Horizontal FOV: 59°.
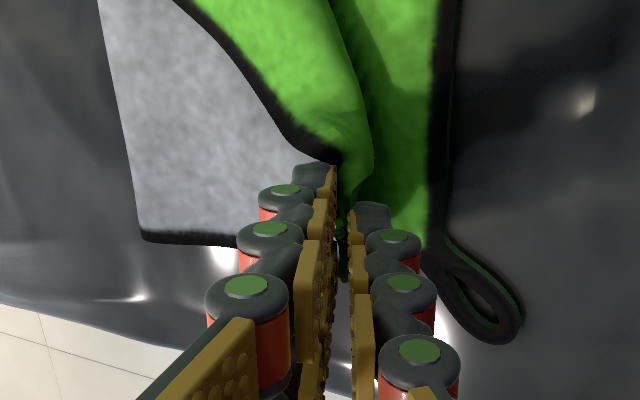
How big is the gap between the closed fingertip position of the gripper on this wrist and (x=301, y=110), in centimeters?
4.7

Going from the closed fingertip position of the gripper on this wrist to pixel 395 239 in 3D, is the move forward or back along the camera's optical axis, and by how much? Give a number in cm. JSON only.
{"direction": "back", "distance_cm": 1.8}

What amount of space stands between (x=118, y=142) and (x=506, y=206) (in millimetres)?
176

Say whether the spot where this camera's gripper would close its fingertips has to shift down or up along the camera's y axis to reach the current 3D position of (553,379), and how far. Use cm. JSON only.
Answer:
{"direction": "down", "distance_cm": 4.8}

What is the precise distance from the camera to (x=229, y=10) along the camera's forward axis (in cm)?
19.6

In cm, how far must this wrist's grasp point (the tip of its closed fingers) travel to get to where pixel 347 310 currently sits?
7.4

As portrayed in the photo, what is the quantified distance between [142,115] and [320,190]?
4.37 inches

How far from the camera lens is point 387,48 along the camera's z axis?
0.187m

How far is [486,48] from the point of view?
176mm

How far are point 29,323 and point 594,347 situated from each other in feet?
6.022

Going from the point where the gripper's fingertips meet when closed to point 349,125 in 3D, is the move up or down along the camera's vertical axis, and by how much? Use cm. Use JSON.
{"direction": "up", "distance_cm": 3.8}

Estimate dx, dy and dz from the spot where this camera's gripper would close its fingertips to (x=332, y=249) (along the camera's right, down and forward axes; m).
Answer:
(-0.002, 0.000, 0.011)

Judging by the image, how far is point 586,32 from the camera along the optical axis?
162 mm

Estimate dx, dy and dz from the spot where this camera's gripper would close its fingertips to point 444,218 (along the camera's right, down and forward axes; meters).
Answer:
(0.037, -0.009, 0.031)

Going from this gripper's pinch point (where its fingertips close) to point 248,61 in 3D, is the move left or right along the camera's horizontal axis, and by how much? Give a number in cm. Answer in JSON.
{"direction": "left", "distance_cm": 3.1}

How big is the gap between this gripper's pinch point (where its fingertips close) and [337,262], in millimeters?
19

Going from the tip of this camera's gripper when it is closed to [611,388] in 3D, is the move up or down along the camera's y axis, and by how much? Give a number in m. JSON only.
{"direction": "down", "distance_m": 0.048}

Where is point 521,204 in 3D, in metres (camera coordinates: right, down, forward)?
(0.066, 0.001, 0.187)

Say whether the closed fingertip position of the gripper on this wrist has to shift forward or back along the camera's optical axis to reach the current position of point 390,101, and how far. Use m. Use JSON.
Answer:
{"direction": "forward", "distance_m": 0.024}

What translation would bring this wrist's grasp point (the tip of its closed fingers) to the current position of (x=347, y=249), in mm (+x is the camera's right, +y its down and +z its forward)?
(2, 0, 10)
